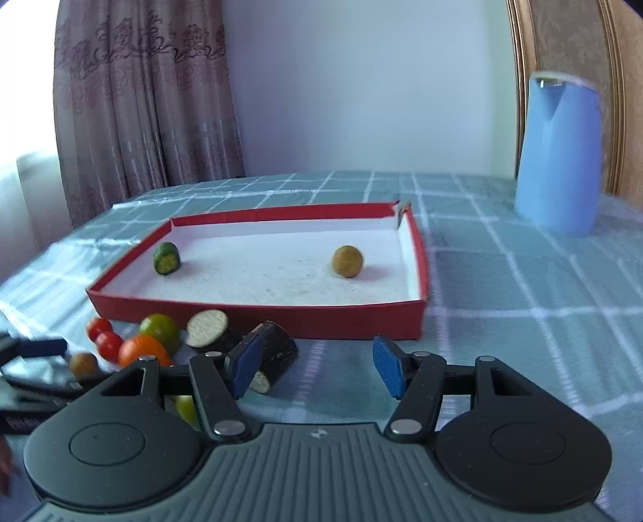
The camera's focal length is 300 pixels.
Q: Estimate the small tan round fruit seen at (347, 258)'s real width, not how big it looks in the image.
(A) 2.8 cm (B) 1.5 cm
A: A
